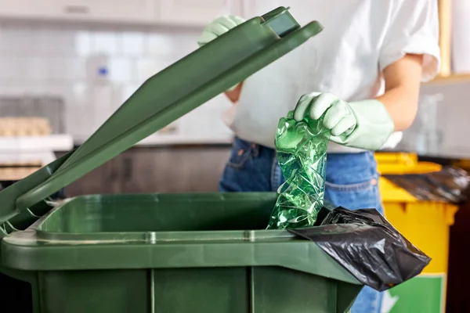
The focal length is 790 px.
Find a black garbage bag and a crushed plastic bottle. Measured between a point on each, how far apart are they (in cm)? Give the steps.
Black garbage bag: pixel (367, 246), depth ≈ 127.2 cm
Crushed plastic bottle: pixel (299, 172), depth ≈ 149.8 cm
Difference across the image ≈ 14.7 cm
Depth difference = 149.8 − 127.2 = 22.6 cm
Distance = √(difference across the image² + depth difference²) = √(14.7² + 22.6²) = 27.0 cm
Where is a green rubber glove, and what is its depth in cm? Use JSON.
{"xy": [348, 120], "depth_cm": 148.5}
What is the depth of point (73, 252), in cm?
124.9
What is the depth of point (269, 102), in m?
1.88
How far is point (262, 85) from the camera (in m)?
1.89
